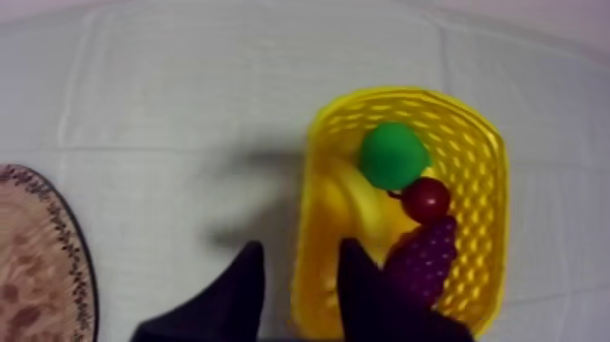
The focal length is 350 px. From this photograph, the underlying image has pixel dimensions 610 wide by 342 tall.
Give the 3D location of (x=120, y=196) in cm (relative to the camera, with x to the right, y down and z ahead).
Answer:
(-20.8, 2.6, 33.6)

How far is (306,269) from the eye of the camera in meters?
0.261

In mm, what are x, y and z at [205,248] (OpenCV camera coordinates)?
(-109, 76, 336)

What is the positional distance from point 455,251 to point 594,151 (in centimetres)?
31.3

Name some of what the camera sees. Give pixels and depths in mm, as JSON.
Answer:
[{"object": "green pear", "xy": [391, 155], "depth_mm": 311}, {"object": "banana", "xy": [357, 202], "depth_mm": 328}, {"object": "yellow basket", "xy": [481, 145], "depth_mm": 297}, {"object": "small red fruit", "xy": [427, 199], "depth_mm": 322}]

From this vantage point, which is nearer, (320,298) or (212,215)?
(320,298)

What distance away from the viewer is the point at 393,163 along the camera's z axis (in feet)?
1.023

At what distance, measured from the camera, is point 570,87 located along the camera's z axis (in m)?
0.412

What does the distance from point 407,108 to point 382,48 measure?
0.123 m

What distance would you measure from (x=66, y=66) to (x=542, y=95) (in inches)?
24.75

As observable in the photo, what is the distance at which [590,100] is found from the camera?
41.4 cm

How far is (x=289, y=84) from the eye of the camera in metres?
0.370

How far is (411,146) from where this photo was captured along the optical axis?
31.1 centimetres

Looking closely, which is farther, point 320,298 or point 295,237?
point 295,237

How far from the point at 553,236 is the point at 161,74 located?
1.694 feet

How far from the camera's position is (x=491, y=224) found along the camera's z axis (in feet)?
0.942

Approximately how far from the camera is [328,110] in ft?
0.838

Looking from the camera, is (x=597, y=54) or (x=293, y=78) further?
(x=597, y=54)
